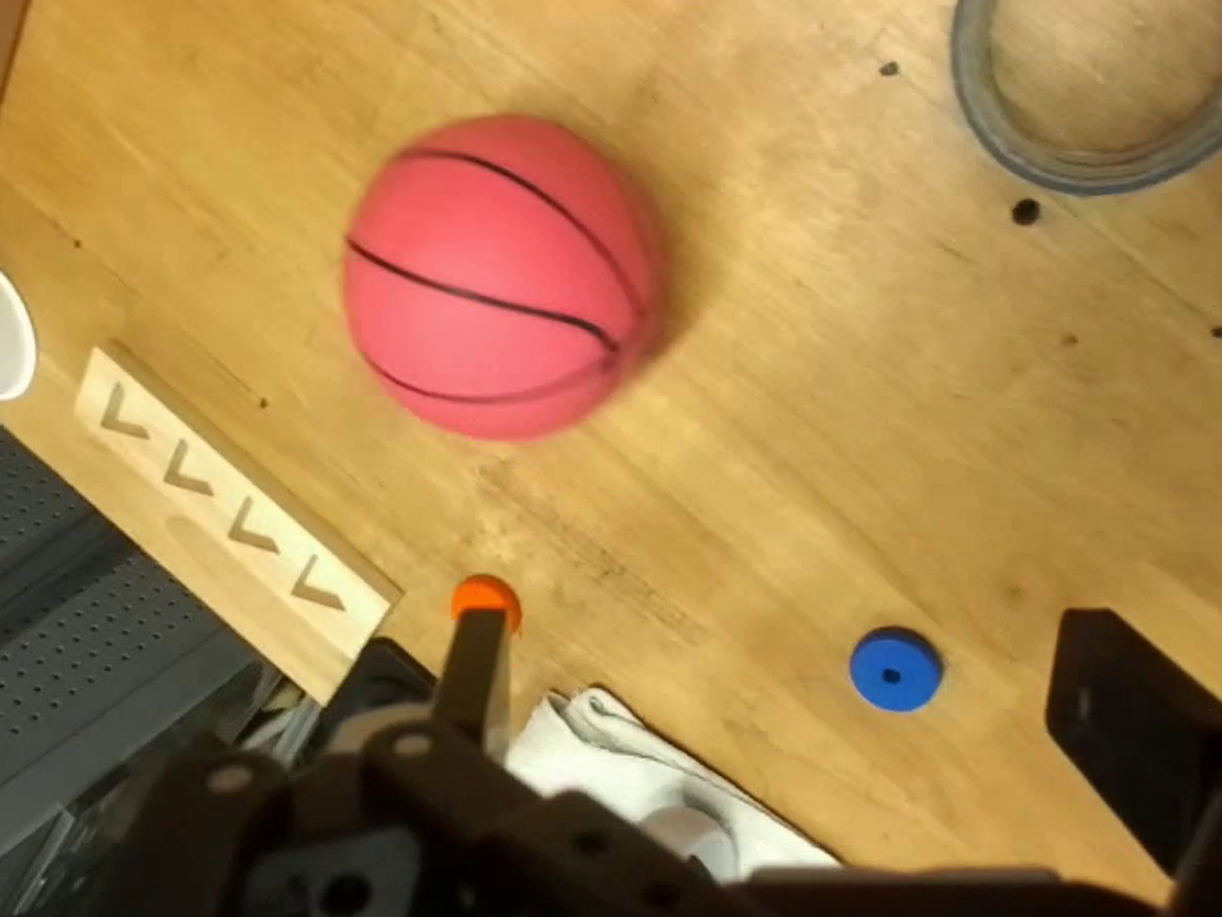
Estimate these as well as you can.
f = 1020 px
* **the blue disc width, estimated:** 3.9 cm
